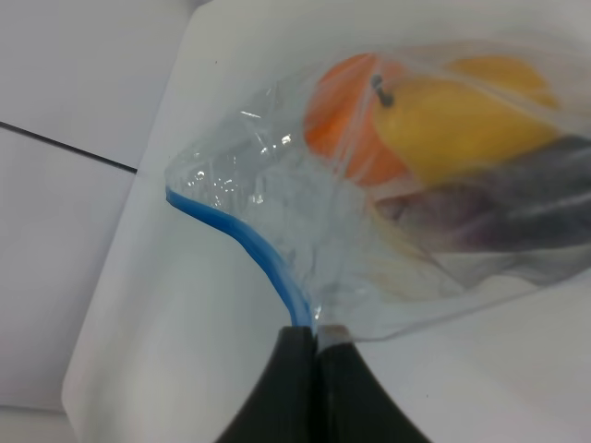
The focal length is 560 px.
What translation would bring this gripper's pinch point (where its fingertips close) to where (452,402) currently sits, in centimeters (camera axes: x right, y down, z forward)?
(6.3, 4.6, 11.8)

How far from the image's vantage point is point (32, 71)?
0.53m

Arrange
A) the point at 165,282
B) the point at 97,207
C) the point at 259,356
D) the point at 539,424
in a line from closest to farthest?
the point at 539,424 < the point at 259,356 < the point at 165,282 < the point at 97,207

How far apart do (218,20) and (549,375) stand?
42.6 cm

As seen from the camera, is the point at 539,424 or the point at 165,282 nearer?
the point at 539,424

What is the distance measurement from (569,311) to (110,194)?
52.5 cm

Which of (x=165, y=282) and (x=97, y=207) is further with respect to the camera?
(x=97, y=207)

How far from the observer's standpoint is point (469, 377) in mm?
235

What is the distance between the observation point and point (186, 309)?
1.425ft

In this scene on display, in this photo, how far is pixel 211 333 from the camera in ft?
1.31

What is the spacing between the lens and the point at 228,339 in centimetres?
38.0

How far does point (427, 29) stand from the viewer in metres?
0.30

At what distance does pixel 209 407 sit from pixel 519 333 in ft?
0.74

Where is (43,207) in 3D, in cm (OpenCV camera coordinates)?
(-26.5, -1.6, 59.4)

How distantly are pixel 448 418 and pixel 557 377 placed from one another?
5.1cm

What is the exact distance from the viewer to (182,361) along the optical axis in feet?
1.38

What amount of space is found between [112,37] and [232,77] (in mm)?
165

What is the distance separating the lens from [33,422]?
692 millimetres

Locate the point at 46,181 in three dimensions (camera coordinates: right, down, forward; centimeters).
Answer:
(-25.8, -4.2, 58.5)

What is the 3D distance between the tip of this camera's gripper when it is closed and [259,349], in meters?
0.24

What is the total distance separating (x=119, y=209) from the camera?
643 mm

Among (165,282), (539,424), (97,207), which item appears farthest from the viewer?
(97,207)

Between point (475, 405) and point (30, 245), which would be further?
point (30, 245)

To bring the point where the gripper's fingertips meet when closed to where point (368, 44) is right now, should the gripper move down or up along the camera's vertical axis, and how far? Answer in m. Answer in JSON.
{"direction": "up", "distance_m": 0.137}

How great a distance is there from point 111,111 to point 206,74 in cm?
13.4

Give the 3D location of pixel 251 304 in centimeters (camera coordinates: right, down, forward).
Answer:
(-3.0, 5.4, 36.9)

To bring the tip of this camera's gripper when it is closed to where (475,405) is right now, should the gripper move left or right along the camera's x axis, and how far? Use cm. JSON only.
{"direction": "right", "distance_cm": 7.0}
